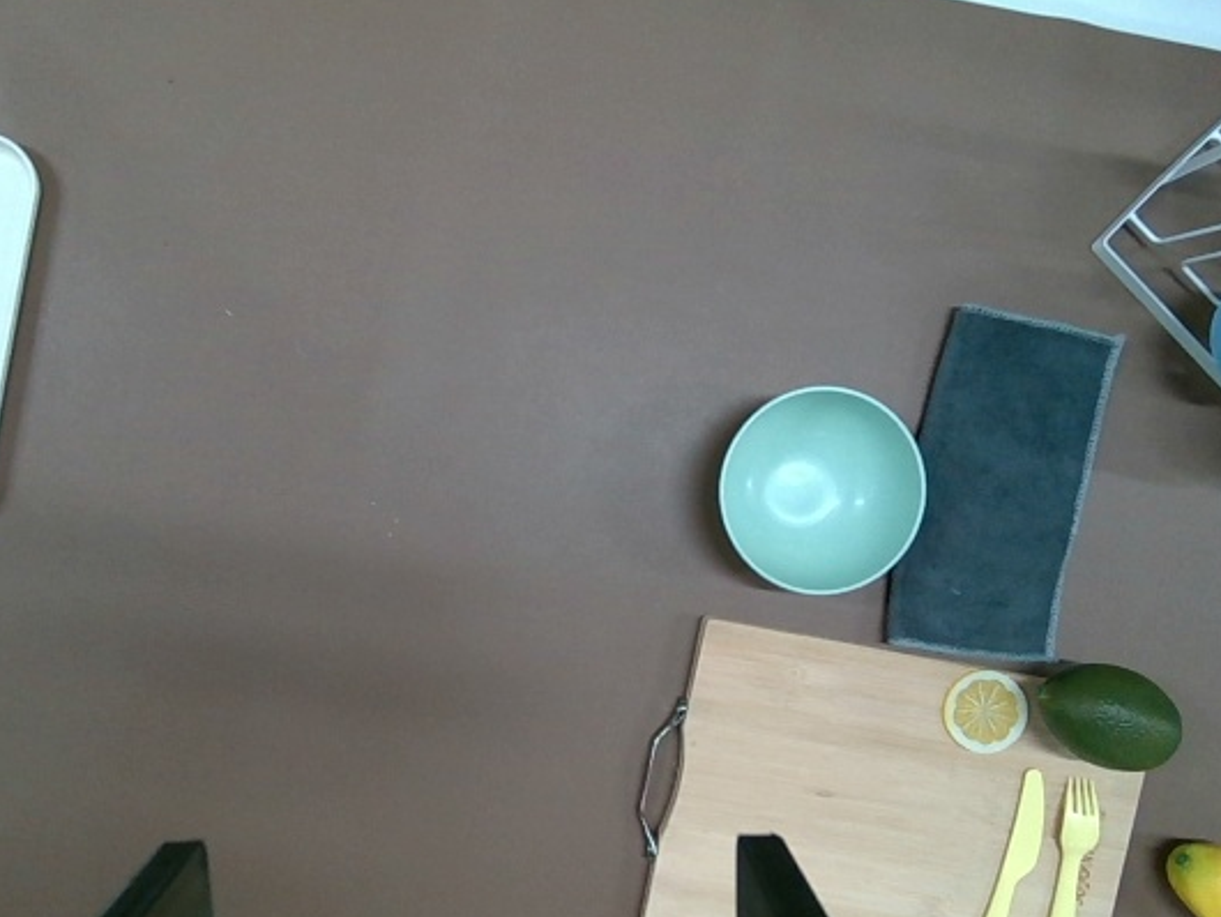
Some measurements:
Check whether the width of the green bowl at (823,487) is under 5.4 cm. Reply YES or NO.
NO
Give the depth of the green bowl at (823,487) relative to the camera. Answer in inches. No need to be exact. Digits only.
24
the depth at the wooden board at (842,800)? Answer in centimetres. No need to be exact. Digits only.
62
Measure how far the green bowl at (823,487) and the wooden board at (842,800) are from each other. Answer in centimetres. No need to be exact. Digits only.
22
